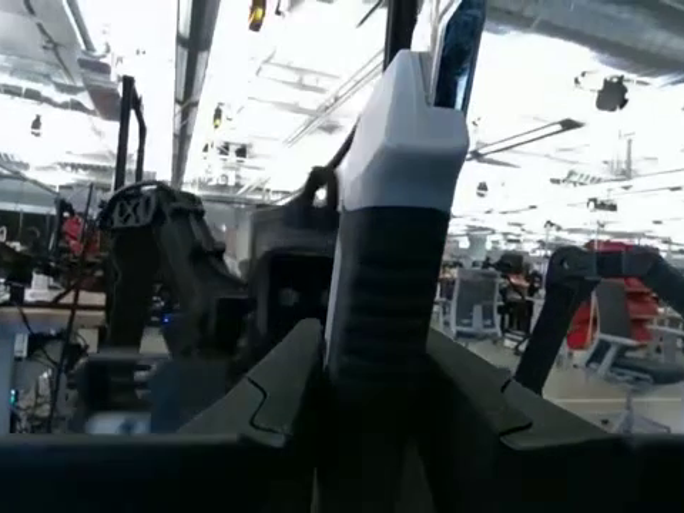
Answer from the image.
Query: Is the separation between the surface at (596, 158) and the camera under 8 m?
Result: Yes
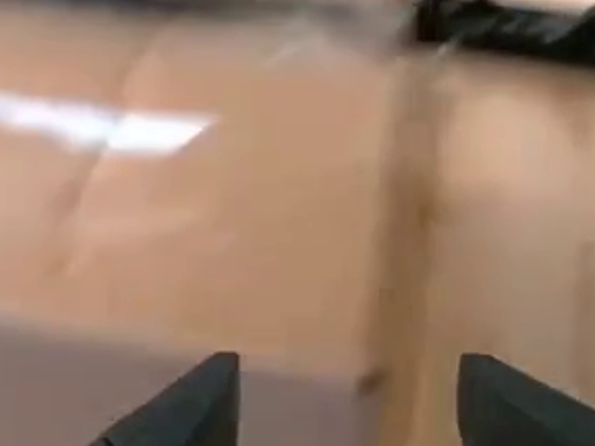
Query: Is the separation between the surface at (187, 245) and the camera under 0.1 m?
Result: No
